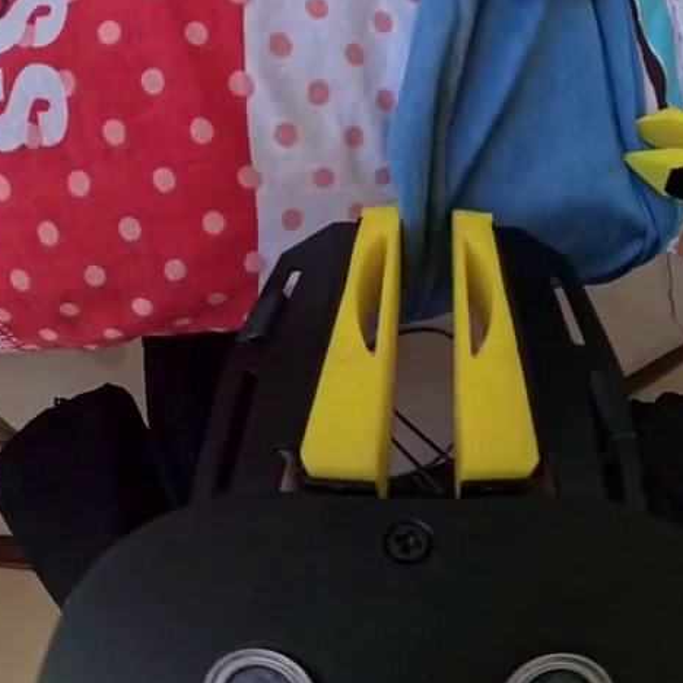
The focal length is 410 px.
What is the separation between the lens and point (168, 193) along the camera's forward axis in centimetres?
13.5

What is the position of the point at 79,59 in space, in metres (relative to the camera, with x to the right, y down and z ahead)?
(-0.094, -0.083, 0.102)

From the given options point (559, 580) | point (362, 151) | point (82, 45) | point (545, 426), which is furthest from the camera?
point (362, 151)

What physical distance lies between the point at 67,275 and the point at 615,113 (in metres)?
0.285

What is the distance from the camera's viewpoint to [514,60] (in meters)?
0.149

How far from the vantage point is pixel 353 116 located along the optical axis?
5.63 inches

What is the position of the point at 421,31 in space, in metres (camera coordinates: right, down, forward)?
(0.028, -0.122, 0.130)

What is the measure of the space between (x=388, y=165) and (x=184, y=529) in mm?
146

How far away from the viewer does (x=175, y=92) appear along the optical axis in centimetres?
11.8

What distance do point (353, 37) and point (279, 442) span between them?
144 mm

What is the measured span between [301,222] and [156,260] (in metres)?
0.057

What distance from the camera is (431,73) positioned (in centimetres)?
13.2

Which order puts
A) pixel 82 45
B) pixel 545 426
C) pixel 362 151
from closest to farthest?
pixel 545 426 → pixel 82 45 → pixel 362 151

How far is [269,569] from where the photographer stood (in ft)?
0.180

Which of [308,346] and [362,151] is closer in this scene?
[308,346]

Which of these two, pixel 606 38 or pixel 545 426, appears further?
pixel 606 38

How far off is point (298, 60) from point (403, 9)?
0.054m

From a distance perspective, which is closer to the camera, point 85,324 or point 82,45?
point 82,45

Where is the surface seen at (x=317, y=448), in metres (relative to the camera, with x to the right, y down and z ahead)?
(-0.005, 0.019, 0.074)

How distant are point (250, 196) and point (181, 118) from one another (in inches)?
1.46

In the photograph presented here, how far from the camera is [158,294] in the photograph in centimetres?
15.7

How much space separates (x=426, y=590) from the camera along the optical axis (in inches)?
1.98

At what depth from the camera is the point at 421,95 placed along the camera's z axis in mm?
135
